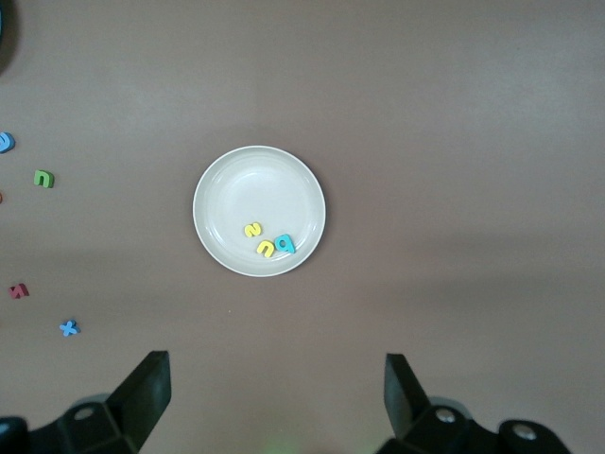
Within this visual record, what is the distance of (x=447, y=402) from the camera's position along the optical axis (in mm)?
623

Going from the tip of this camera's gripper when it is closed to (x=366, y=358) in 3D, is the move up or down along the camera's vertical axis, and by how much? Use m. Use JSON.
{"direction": "down", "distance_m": 0.160}

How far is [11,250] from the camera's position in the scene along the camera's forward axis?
60.1 centimetres

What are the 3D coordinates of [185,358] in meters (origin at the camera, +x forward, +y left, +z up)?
(0.629, 0.206, -0.225)

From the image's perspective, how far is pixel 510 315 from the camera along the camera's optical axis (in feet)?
1.93

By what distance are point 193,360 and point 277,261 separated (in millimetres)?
238

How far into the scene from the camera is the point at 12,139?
561mm

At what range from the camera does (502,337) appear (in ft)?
1.96

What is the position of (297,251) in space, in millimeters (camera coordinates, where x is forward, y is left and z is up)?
(570, 12, -35)

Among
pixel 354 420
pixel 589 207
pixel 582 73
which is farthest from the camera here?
pixel 354 420

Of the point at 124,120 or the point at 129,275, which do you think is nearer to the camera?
the point at 124,120

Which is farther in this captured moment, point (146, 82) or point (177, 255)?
point (177, 255)

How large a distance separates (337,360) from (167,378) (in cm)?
50.5

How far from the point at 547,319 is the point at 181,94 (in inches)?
26.58

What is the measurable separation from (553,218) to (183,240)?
57.7 cm

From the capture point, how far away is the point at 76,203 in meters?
0.58

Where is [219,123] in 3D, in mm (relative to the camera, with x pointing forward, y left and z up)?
(547, 128, 157)

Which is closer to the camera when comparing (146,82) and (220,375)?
(146,82)

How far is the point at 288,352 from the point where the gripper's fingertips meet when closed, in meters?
0.48

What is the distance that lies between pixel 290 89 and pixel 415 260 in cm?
32.3

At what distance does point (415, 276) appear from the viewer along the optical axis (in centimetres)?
58.2

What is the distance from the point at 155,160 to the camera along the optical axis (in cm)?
56.2

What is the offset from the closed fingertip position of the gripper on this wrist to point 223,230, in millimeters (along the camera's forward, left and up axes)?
(409, 116, 57)

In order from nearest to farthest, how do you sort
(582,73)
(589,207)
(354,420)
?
(582,73) < (589,207) < (354,420)

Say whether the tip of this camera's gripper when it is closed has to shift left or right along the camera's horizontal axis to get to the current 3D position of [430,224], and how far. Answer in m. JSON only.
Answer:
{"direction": "right", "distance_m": 0.205}

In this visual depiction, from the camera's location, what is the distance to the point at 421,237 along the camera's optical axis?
1.869 feet

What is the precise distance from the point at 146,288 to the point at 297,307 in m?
0.25
